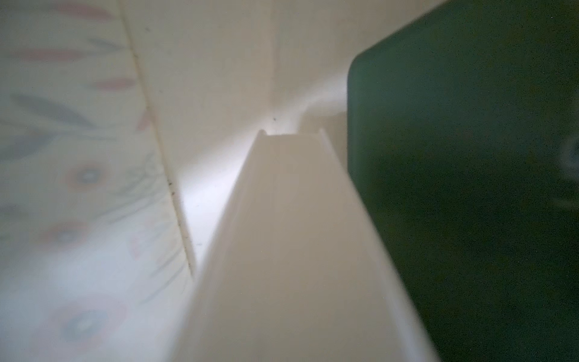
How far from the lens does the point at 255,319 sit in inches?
1.92

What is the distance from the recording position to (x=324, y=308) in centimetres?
5.0
